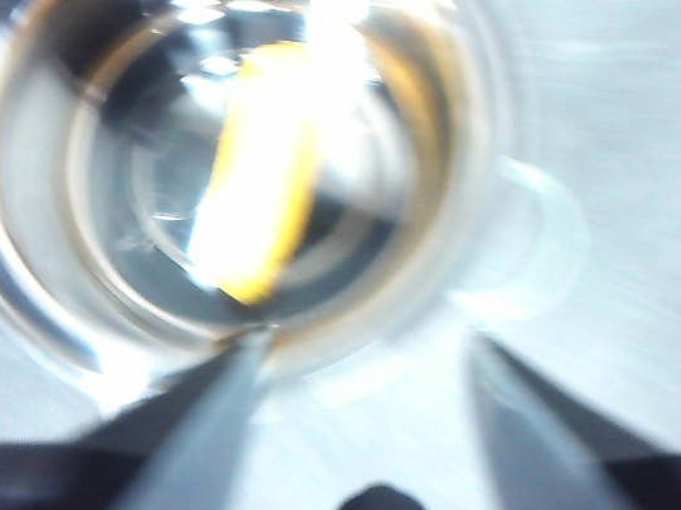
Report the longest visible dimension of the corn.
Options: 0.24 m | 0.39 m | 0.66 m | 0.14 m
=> 0.14 m
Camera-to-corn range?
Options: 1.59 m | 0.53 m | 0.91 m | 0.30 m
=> 0.30 m
